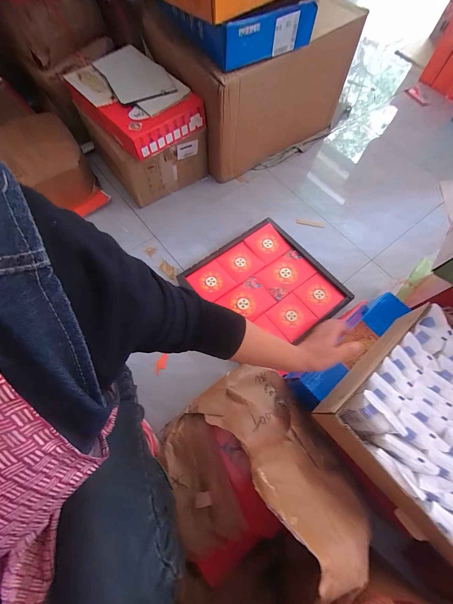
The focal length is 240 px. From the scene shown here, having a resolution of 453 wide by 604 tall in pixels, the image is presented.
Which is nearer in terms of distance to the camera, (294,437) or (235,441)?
(294,437)

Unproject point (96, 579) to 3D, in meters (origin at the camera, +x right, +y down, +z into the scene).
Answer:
(-0.148, 0.317, 0.250)

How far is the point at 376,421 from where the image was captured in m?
0.389

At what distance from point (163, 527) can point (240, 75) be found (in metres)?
1.243

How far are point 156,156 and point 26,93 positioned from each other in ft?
2.601

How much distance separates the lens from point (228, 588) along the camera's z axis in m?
0.444

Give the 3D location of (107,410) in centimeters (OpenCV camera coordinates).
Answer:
(-10.1, 9.3, 19.7)

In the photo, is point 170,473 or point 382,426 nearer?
point 382,426

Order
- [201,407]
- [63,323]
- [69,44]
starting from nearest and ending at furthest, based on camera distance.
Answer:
[63,323], [201,407], [69,44]

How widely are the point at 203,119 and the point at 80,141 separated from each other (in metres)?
0.575

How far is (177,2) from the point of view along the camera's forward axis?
70.5 cm

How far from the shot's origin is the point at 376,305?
0.572 metres

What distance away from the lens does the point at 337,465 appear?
471 millimetres

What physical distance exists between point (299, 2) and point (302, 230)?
662 mm

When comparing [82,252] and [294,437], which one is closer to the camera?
[82,252]

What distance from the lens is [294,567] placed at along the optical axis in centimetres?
44.6

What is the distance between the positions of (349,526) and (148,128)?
109.6 centimetres

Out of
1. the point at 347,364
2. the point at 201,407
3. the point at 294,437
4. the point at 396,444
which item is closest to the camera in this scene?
the point at 396,444

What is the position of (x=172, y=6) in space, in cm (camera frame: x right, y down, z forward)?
(-15.5, -82.5, 73.7)

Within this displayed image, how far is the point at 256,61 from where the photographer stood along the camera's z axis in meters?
0.887

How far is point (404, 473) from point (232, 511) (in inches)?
13.99

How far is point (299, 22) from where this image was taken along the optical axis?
0.836 m

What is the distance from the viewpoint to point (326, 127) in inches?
55.70
